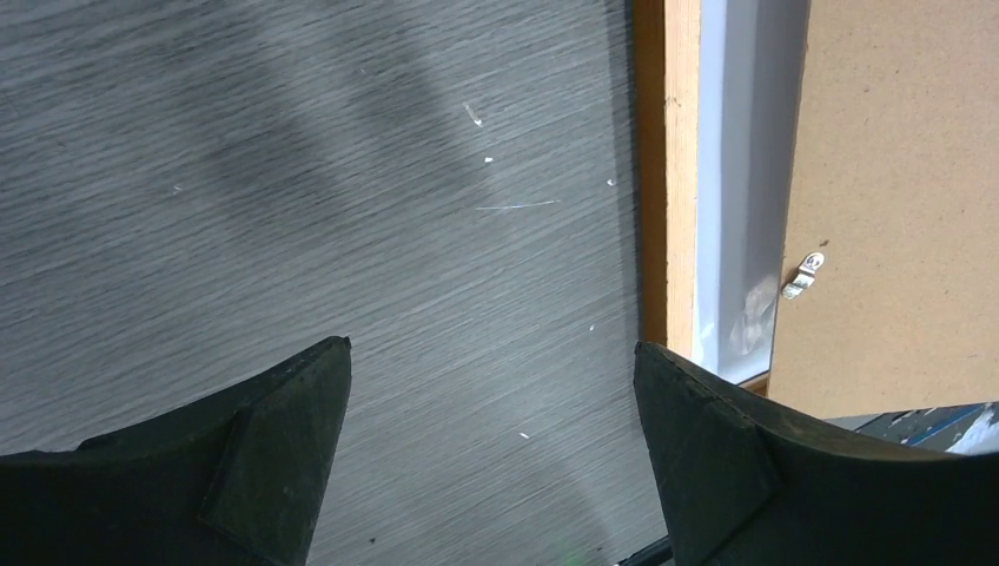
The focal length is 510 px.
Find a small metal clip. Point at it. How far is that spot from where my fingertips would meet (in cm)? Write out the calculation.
Where the fingertips would meet: pixel (490, 347), depth ≈ 14.9 cm
Small metal clip: pixel (805, 274), depth ≈ 23.6 cm
Ahead = object depth − fingertip depth = 23.6 − 14.9 = 8.7 cm
Right of the fingertips ≈ 14.5 cm
Down from the fingertips ≈ -2.3 cm
Distance = √(ahead² + right² + down²) = √(8.7² + 14.5² + (-2.3)²) = 17.1 cm
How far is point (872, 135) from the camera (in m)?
0.205
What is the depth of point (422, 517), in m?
0.272
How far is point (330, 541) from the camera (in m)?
0.257
